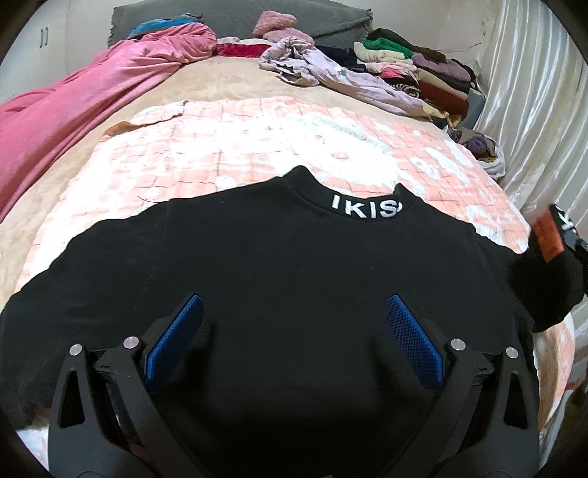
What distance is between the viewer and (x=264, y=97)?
467mm

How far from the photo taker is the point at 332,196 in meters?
0.217

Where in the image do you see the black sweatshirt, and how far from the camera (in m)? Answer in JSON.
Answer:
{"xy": [279, 265], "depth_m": 0.156}

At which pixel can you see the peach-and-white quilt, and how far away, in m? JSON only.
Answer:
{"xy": [257, 140], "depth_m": 0.301}

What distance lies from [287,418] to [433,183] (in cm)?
38.2

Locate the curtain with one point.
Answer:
(533, 110)

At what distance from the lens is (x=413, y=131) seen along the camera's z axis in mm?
509

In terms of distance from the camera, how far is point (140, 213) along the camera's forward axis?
0.163 meters

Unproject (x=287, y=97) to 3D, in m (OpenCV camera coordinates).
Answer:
(-0.014, -0.304, 0.441)

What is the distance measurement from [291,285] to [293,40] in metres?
1.009

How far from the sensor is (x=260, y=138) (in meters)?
0.306

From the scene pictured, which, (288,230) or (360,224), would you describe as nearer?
(288,230)

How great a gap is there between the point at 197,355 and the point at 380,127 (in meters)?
0.540

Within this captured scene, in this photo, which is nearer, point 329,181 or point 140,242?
point 140,242

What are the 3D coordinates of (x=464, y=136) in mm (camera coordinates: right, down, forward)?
(1170, -660, 1111)

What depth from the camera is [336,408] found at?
101 millimetres

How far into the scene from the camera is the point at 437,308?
16.0 cm

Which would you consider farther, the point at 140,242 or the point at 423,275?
the point at 423,275

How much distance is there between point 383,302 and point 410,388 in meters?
0.070

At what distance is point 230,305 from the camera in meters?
0.130
